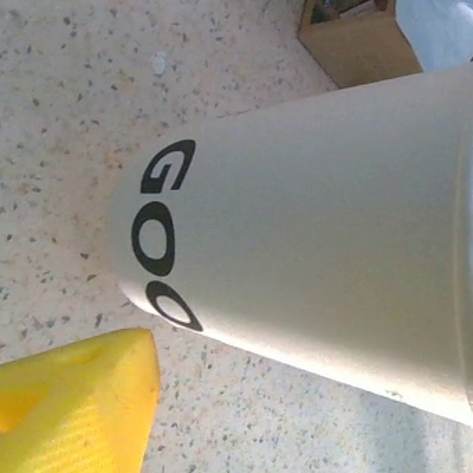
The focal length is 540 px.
### How much should the claw move across and up or down to aim at the cup at pixel (343, 232), in cm?
right 0.4 centimeters; up 1.4 centimeters

### Verify: TCP axis passes within 1 centimeter of the small wooden box at pixel (357, 3). (Y/N)
N

### How far into the scene is the cup at pixel (343, 232), counting from the camera, in cm?
approx. 10.3 centimeters

